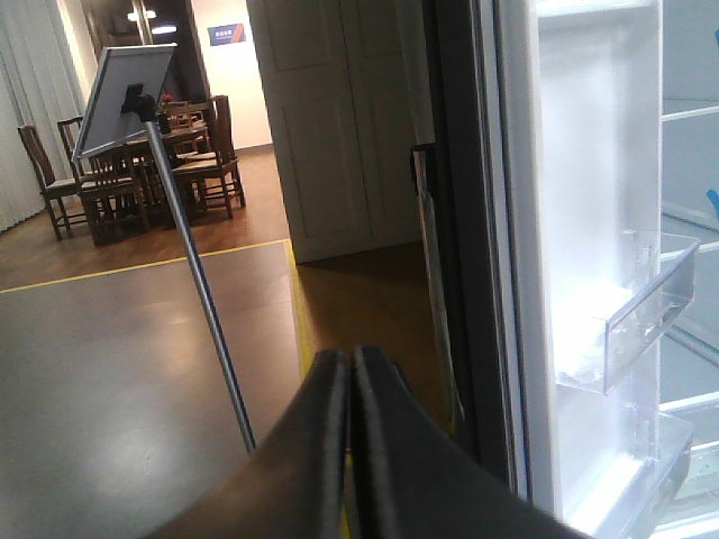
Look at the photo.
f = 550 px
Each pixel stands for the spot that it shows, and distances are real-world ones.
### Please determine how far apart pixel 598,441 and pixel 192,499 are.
~117.1 centimeters.

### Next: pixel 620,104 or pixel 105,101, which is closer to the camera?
Pixel 620,104.

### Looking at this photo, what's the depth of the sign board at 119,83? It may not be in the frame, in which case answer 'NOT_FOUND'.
~101.3 centimeters.

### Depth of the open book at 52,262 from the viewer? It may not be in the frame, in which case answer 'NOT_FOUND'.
NOT_FOUND

